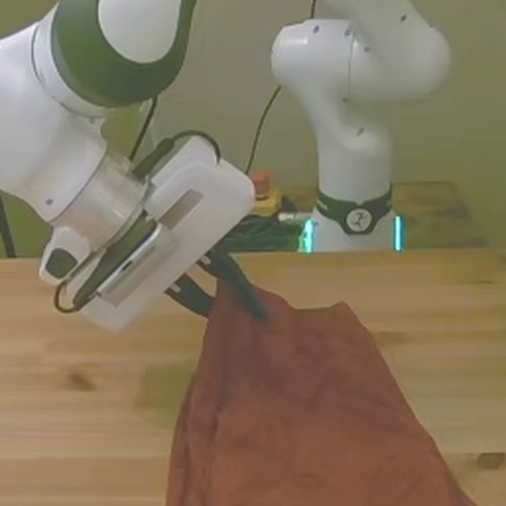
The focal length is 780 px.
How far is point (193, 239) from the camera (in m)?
0.694
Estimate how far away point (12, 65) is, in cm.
62.3
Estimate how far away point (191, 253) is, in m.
0.703
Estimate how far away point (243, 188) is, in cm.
67.1
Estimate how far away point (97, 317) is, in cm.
74.1
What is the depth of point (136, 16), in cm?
55.9
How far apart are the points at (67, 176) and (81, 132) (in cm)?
4.2
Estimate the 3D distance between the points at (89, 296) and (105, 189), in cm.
12.4
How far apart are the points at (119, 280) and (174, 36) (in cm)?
23.3
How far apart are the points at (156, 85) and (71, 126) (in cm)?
9.3
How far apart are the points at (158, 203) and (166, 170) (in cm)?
3.0
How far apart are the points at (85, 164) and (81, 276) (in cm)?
11.2
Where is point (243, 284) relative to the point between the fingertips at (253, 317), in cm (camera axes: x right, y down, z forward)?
-1.0, -3.2, -3.2
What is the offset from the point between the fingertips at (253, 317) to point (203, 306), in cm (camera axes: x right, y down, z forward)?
-4.8, -1.2, -2.4
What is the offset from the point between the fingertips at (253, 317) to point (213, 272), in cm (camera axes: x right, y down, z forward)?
-3.7, -4.3, -4.7
